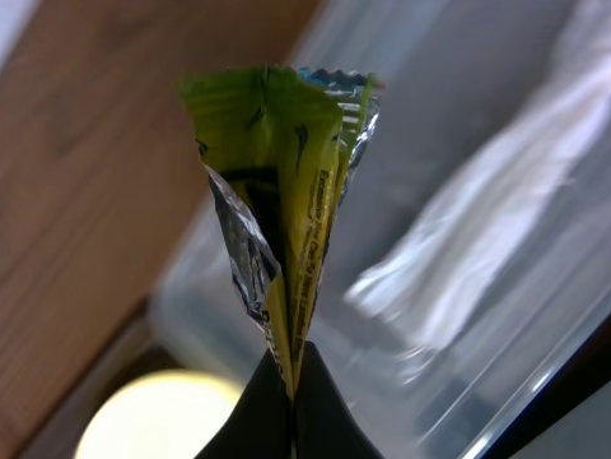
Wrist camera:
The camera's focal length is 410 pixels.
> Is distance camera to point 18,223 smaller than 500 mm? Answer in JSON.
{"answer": true}
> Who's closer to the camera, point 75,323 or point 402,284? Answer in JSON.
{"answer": "point 402,284"}
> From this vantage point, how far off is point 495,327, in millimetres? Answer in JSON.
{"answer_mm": 230}
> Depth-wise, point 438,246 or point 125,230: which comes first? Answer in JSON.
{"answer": "point 438,246"}
